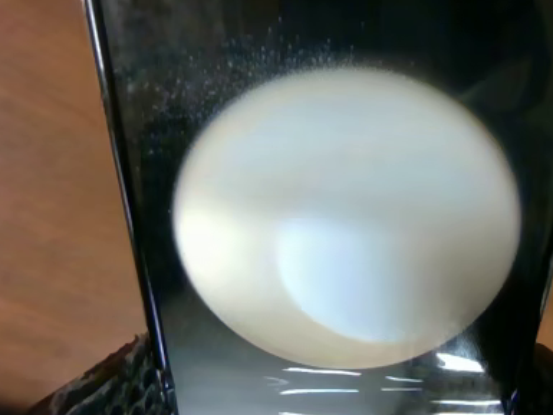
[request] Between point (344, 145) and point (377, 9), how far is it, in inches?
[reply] I'd say 0.8 in.
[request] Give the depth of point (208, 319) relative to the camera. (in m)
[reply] Looks like 0.087 m.
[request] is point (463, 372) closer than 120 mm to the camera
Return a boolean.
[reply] true
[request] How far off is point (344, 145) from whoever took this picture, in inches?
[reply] 2.8 in or so.
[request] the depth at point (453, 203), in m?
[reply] It's about 0.072 m away.
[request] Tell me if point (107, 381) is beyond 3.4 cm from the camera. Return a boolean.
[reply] true
